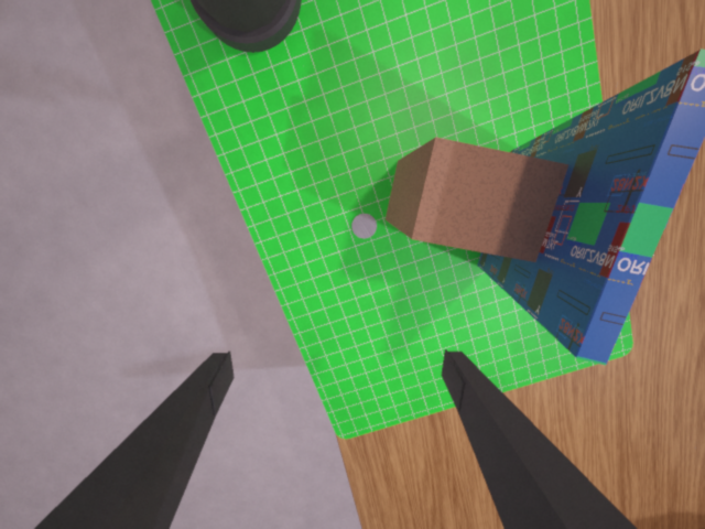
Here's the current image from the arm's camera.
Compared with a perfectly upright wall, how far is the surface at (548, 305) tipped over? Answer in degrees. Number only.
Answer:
12
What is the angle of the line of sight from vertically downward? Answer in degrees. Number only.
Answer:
14
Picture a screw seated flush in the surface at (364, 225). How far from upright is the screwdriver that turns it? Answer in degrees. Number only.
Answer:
0
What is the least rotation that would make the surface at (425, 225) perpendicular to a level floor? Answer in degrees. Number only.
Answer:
90
